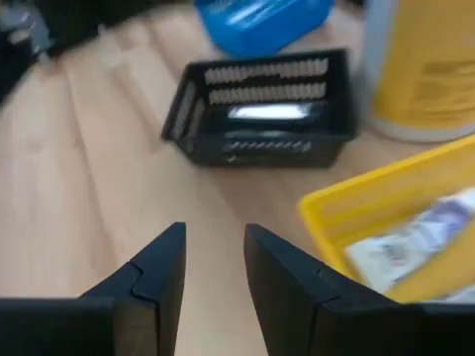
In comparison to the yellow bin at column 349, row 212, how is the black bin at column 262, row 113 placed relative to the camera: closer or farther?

Farther.

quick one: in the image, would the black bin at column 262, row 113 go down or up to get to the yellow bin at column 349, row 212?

Down.

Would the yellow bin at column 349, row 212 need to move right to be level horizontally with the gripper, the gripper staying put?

No.

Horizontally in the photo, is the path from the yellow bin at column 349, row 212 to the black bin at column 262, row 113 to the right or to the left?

Left.

